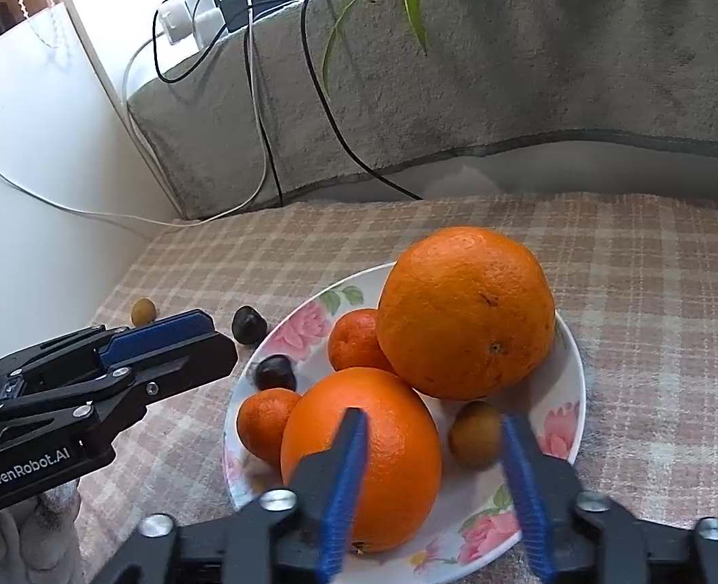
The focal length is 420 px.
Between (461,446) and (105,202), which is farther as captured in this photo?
(105,202)

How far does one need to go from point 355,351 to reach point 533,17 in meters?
0.248

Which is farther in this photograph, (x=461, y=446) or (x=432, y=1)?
(x=432, y=1)

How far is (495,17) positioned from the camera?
23.5 cm

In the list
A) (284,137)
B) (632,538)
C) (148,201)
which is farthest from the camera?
(148,201)

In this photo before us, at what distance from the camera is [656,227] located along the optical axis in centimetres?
22.9

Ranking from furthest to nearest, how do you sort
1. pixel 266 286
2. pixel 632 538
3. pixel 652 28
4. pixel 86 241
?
1. pixel 86 241
2. pixel 266 286
3. pixel 652 28
4. pixel 632 538

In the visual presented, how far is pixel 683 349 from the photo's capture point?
0.165 meters

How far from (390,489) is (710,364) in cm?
17.0

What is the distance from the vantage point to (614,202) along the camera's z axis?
0.872 ft

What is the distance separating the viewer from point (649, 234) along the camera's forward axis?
8.99 inches

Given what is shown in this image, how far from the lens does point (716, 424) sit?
0.431 ft

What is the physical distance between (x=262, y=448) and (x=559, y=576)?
0.494ft

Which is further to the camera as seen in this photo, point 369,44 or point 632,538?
point 369,44

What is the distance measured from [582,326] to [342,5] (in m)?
0.291

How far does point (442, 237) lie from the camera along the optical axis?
155 millimetres

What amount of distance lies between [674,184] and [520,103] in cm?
13.5

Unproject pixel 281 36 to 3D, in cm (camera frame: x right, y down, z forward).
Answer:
(-7.7, -22.3, 31.5)

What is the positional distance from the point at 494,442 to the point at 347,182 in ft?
1.000

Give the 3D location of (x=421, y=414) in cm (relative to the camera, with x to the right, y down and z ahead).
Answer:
(2.3, 4.6, 15.0)

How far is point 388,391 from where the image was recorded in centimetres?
15.2

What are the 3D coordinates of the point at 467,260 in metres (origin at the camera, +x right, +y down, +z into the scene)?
(0.038, -0.011, 0.143)

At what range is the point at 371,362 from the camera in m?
0.205
